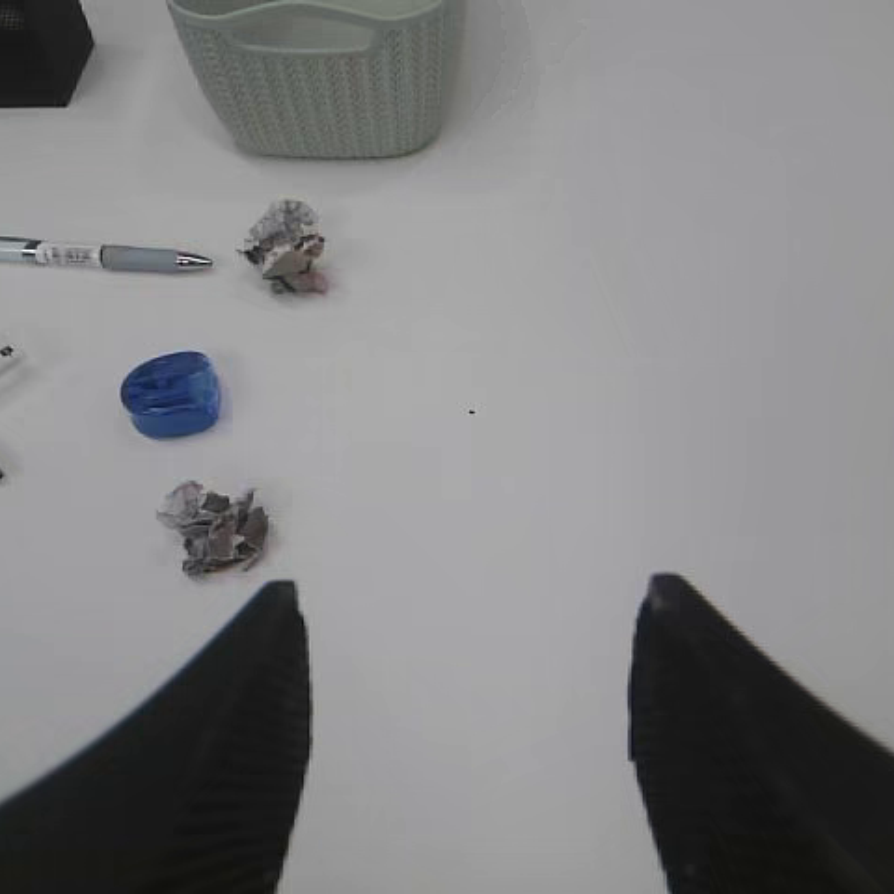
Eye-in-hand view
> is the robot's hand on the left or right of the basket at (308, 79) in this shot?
right
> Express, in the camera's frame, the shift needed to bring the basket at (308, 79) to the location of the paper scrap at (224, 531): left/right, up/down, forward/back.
left: 1.3 cm, then down: 21.8 cm, then back: 10.9 cm
